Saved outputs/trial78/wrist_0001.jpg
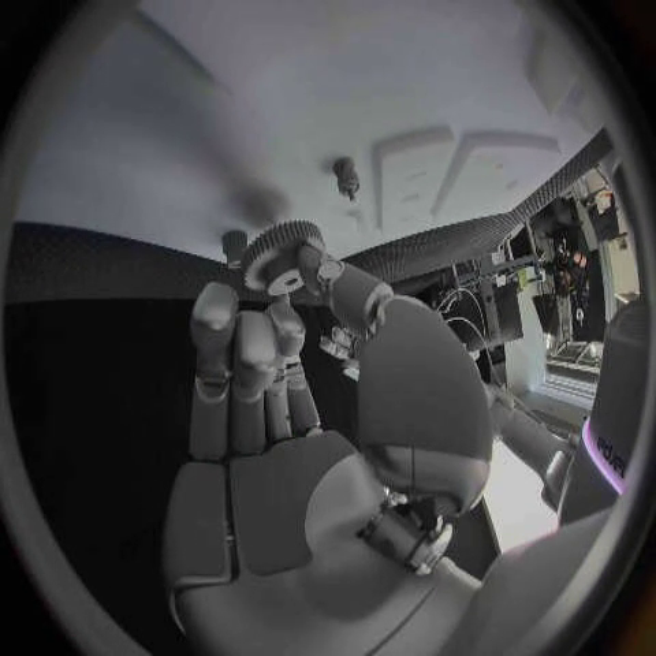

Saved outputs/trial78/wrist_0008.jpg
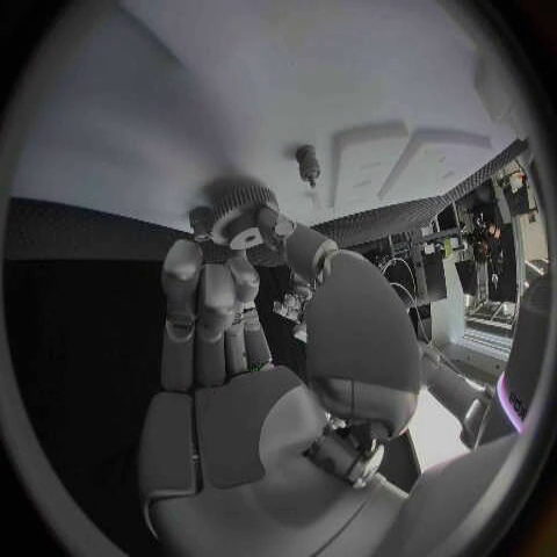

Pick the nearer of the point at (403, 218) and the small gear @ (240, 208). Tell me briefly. The small gear @ (240, 208) is the nearer one.
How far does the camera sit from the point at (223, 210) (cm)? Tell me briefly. The camera is 10.9 cm from the point at (223, 210).
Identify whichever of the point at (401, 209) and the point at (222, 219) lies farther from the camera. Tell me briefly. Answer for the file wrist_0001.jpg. The point at (401, 209) is more distant.
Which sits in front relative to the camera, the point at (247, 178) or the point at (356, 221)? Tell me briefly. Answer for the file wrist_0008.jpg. The point at (247, 178) is nearer the lens.
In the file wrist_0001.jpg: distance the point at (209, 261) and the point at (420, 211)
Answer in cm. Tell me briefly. Around 22.7 cm, point to point.
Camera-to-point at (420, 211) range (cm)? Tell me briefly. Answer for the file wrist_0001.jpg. Estimated at 16.4 cm.
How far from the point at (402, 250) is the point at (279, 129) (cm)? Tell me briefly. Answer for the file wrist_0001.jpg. Approximately 30.1 cm.
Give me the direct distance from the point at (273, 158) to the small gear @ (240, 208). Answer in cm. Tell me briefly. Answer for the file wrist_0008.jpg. Approximately 3.7 cm.
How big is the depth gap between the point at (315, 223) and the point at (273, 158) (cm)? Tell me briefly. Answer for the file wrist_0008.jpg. It's 15.3 cm farther away.
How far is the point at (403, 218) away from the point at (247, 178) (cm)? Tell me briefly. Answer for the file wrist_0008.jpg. Close to 40.9 cm.
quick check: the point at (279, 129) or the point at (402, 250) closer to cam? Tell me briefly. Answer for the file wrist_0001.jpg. Pretty sure it's the point at (279, 129).
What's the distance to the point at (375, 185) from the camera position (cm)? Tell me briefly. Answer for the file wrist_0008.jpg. Depth: 13.2 cm.
